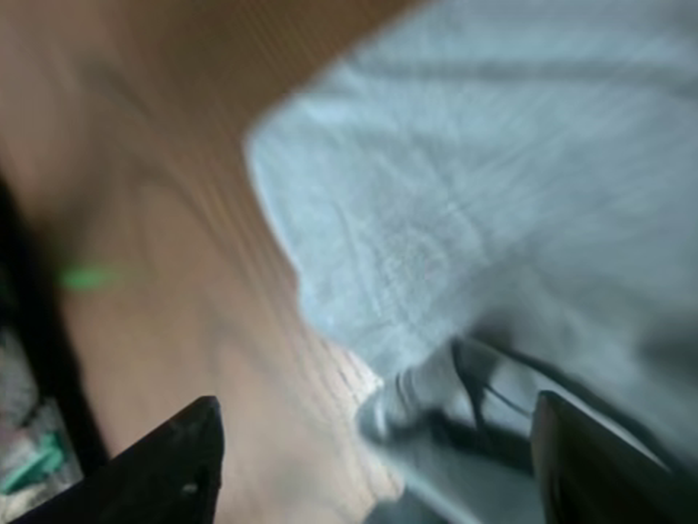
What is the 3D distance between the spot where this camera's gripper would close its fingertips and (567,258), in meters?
0.102

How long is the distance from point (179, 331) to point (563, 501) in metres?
0.255

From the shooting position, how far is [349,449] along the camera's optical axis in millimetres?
221

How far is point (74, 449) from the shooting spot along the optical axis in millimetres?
353

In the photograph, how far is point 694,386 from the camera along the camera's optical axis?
139mm

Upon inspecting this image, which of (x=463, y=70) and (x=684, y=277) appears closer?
(x=684, y=277)

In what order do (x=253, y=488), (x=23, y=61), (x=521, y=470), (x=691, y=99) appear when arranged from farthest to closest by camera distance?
1. (x=23, y=61)
2. (x=253, y=488)
3. (x=521, y=470)
4. (x=691, y=99)

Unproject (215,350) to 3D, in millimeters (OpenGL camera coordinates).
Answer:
(-75, -50, -273)

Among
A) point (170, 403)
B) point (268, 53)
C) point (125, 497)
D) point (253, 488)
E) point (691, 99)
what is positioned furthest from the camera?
point (170, 403)

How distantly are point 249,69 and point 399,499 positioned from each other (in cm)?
22.0

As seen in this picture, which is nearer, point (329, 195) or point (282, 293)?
point (329, 195)

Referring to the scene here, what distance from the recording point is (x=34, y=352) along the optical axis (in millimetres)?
368

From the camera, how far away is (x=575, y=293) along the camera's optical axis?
0.158m

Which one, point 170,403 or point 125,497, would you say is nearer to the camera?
point 125,497

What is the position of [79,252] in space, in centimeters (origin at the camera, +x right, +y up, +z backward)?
(-20.0, 0.7, -35.9)

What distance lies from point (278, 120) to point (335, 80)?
38 mm

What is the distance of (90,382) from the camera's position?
36.1 centimetres

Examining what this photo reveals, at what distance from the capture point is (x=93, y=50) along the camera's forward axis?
332 millimetres

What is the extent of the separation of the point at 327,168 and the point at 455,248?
73 mm

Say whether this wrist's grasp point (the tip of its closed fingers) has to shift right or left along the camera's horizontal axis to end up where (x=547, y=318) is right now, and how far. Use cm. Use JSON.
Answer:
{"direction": "right", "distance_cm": 6.6}

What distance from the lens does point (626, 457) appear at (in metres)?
0.065

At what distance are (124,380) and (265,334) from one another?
0.147m

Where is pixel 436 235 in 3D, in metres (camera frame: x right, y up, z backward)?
(0.036, 0.011, -0.188)

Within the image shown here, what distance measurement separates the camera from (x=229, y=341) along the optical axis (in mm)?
266

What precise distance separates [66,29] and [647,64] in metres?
0.383

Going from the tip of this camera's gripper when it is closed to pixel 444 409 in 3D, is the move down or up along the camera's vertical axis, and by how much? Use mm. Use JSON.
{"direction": "down", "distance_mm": 26}

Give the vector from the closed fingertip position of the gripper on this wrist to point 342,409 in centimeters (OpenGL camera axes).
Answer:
(-0.8, -3.5, -12.7)
